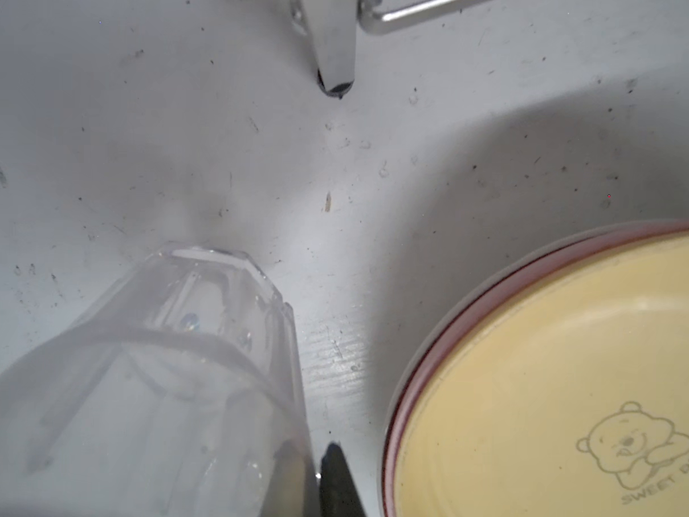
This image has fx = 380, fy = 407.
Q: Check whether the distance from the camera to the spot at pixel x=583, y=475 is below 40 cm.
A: Yes.
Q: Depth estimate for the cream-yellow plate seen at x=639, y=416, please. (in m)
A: 0.172 m.
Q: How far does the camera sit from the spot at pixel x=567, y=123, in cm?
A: 17.7 cm.
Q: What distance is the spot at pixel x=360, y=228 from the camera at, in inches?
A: 7.2 in.
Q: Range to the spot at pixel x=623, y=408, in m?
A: 0.171 m.
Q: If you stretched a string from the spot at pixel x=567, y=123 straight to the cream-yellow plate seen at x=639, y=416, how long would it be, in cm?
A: 11.8 cm.
